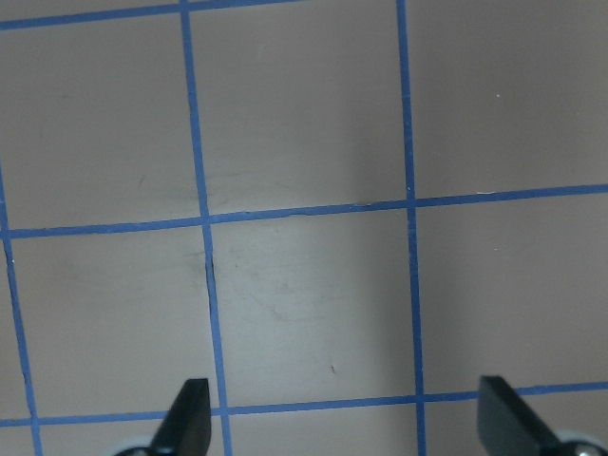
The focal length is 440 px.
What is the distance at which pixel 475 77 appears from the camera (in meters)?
0.494

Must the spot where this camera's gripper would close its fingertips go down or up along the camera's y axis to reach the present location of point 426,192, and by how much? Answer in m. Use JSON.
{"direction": "up", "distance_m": 0.099}

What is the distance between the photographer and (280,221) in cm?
51.8

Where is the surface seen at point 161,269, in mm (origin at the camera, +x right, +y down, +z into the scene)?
(-176, 51, 527)

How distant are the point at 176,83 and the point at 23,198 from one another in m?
0.230

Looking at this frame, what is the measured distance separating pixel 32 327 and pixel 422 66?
1.834 feet

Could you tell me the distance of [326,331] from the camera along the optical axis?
53.1 centimetres

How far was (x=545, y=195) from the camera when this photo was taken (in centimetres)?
50.7

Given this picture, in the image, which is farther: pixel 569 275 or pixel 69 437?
pixel 69 437

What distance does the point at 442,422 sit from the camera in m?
0.540

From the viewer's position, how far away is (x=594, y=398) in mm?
532

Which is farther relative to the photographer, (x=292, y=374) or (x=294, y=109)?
(x=292, y=374)

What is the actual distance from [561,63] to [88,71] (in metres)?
0.536

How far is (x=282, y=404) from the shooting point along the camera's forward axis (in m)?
0.543

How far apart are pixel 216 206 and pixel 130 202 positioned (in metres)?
0.101

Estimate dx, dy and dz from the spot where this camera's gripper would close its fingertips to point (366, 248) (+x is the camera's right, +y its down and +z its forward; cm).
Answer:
(5.7, -3.3, 35.8)

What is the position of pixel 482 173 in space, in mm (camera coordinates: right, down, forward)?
(200, -62, 506)

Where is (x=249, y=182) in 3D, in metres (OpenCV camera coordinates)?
(-0.069, -0.052, 0.513)

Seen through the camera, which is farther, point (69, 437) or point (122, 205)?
point (69, 437)

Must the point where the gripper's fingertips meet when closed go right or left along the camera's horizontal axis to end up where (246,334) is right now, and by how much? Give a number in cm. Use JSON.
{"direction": "left", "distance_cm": 8.7}

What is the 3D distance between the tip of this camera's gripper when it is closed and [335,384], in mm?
401

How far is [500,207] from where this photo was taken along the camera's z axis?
1.673ft

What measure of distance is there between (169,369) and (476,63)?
51.0cm

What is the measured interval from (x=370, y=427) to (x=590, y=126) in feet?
1.439

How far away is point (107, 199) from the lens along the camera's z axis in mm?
519
